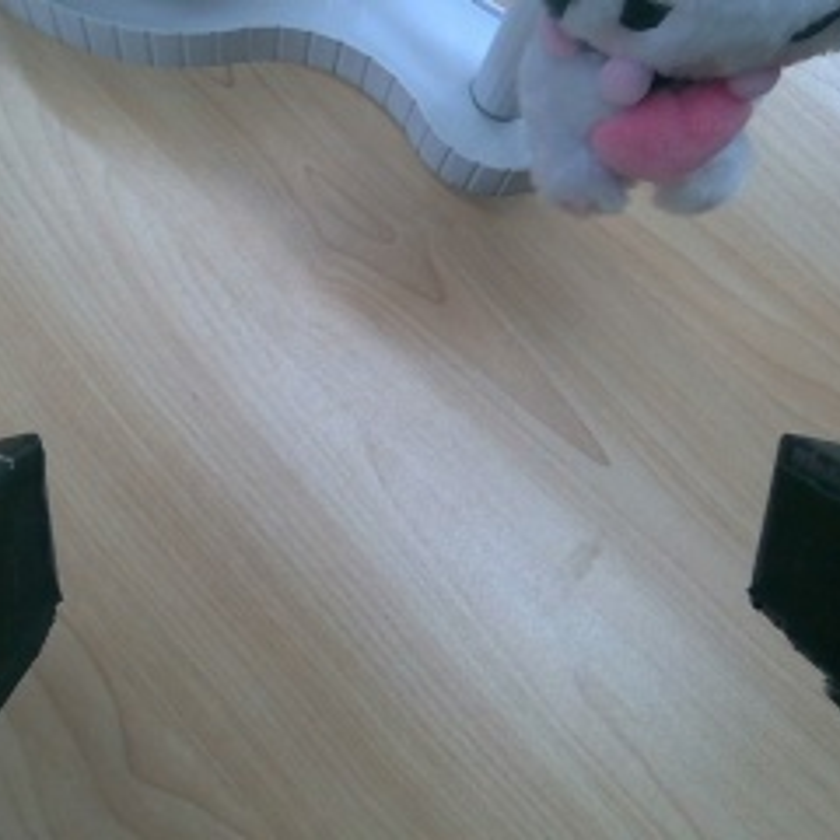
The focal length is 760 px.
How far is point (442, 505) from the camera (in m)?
0.229
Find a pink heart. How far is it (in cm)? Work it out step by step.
Position in the image: (663, 134)
Opposite edges: (656, 96), (696, 170)
Size in the image = √((696 − 656)² + (170 − 96)²) = 84 px
True size ≈ 1.9 cm
Distance from the camera = focal length × true size / size in the image = 760 × 1.9 / 84 = 17.2 cm
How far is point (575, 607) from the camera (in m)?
0.228
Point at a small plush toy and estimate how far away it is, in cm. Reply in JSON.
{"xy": [649, 71], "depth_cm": 16.0}
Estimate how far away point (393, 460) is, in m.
0.230
